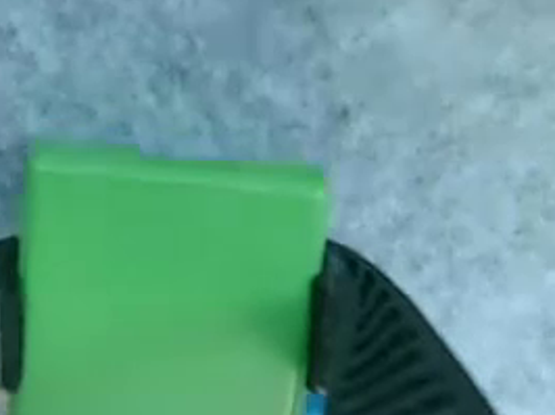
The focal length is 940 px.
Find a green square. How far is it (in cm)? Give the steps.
Location: (165, 270)
Edge pixels: (23, 286), (310, 312)
Span in the image = sqrt((310 - 23)^2 + (312 - 286)^2) = 288 px
Physical span: about 3.4 cm
Distance from the camera = focal length * physical span / span in the image = 940 * 3.4 / 288 = 11.1 cm
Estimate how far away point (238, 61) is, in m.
0.122
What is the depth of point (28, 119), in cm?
12.4
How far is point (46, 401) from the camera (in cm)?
11.3
